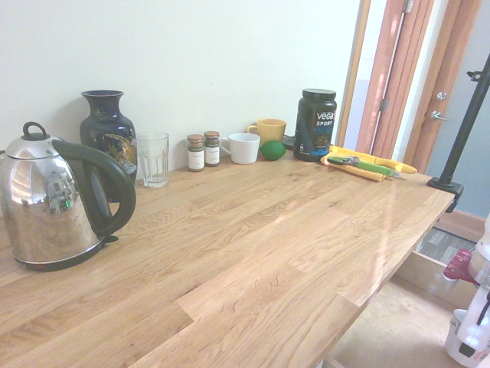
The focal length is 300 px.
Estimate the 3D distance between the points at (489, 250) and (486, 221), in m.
0.044
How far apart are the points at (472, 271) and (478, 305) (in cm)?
6.5
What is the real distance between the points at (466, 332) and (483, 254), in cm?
12.2
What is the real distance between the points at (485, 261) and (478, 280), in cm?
3.6
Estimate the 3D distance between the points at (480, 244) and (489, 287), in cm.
6.4
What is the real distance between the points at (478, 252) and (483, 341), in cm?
13.0
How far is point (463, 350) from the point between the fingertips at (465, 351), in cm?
1.1
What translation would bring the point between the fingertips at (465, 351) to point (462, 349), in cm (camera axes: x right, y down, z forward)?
-1.0, -0.5, -0.4
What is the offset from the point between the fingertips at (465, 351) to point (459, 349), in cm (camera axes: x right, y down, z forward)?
-1.2, -0.5, -0.1
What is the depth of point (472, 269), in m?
0.490
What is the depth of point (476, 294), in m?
0.465
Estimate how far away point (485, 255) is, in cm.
46.4
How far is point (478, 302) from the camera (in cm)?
44.9
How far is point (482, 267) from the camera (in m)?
0.469
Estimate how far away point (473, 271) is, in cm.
48.7
